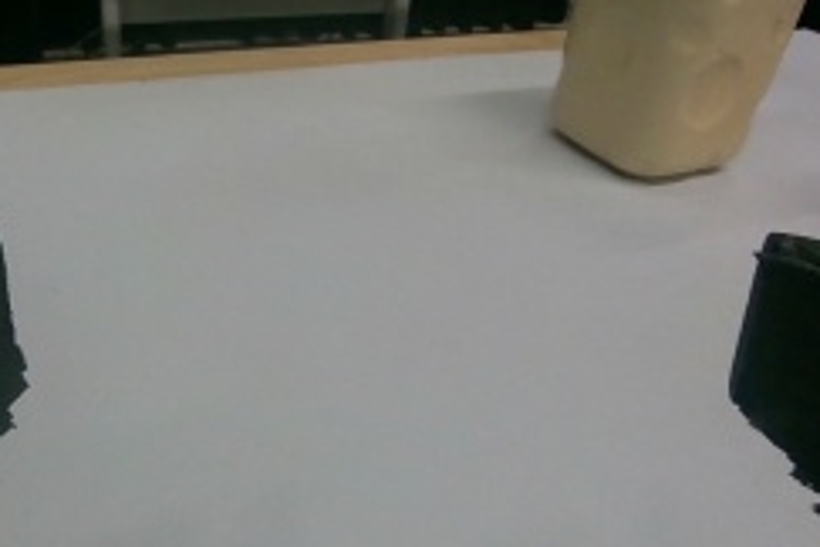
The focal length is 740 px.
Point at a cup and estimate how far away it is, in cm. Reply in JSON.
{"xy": [679, 45], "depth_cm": 33.4}
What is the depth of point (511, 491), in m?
0.21
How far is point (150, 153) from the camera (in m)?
0.37
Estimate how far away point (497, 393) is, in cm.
24.1
